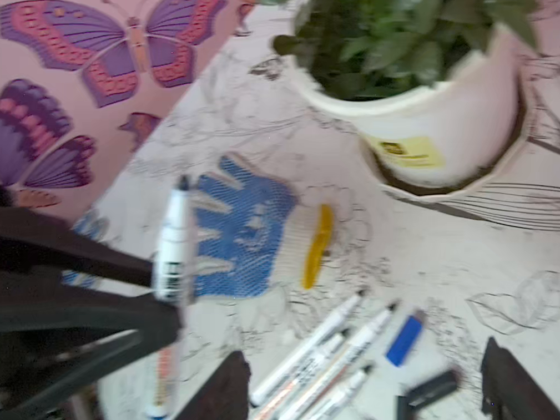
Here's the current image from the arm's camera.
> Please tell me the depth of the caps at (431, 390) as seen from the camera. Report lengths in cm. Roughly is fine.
26 cm
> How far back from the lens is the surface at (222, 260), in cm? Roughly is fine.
42 cm
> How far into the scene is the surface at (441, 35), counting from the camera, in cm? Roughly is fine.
16 cm
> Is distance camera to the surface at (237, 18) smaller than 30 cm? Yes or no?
no
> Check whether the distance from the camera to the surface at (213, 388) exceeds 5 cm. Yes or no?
yes
